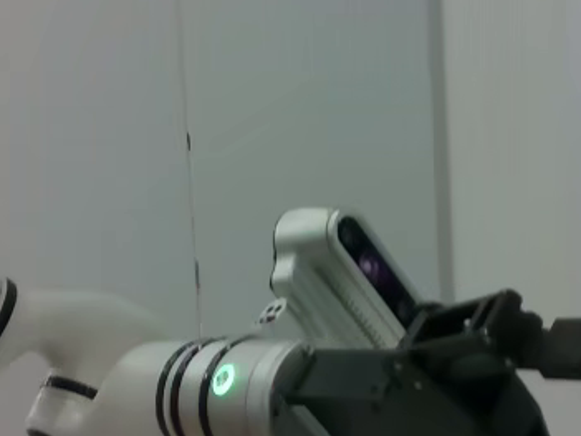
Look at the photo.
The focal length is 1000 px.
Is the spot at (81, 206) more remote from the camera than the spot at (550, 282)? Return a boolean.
True

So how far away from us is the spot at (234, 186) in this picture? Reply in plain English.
From the lens, the spot at (234, 186) is about 4.3 ft away.

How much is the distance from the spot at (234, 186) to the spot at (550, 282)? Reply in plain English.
A straight line from the spot at (234, 186) to the spot at (550, 282) would be 1.5 ft long.

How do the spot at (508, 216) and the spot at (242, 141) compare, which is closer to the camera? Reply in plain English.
Looking at the spot at (508, 216) and the spot at (242, 141), the camera sits closer to the spot at (508, 216).

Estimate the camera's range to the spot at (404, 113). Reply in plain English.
As far as I can tell, the spot at (404, 113) is 4.3 ft from the camera.

